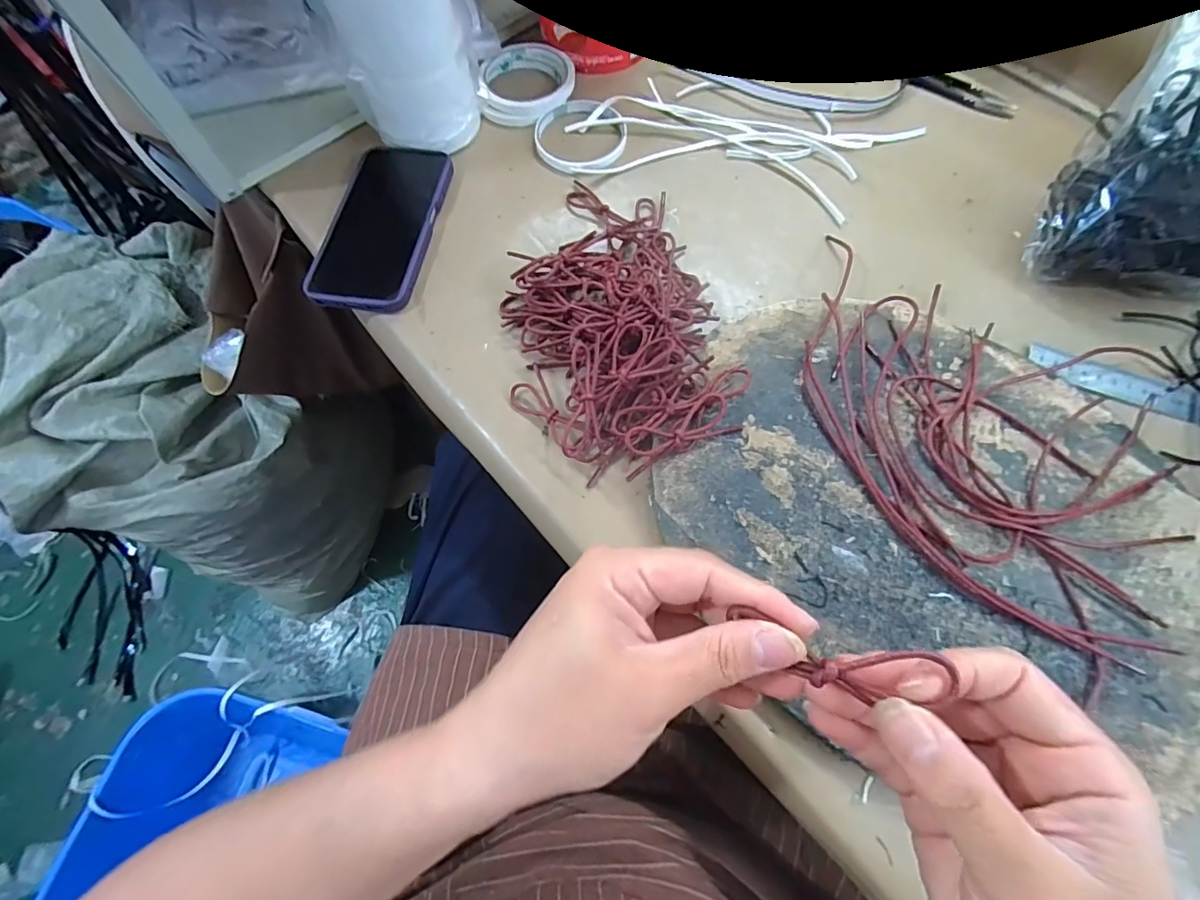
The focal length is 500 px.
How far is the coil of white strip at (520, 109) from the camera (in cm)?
47.5
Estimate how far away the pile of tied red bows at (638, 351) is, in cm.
35.4
